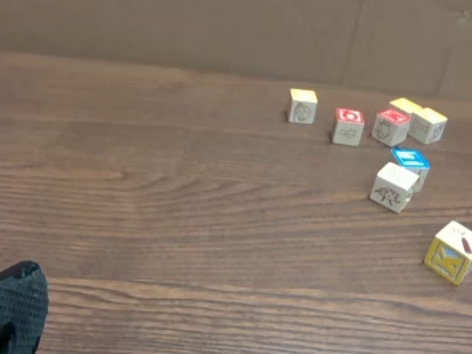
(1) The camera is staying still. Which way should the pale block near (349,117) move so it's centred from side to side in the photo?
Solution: left
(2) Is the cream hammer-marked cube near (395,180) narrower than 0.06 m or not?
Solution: yep
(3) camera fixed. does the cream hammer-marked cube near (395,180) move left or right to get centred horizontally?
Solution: left
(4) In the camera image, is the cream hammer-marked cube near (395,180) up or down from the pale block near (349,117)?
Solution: down
